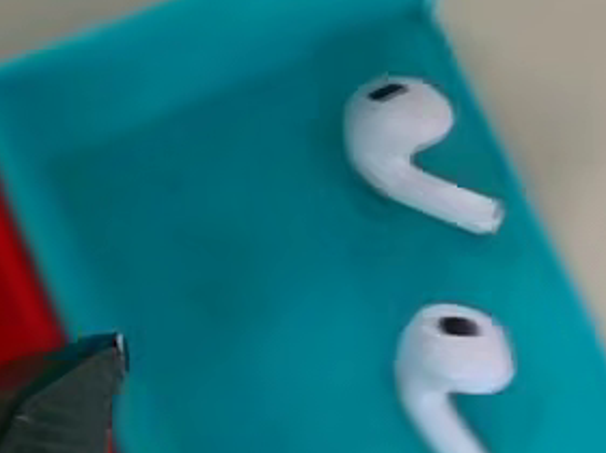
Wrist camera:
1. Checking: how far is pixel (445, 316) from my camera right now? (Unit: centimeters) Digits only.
16.9
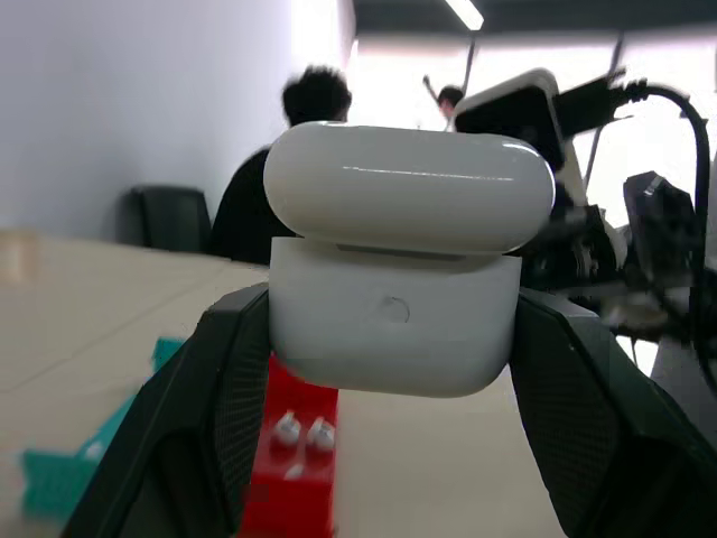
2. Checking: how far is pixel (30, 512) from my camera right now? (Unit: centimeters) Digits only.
21.9
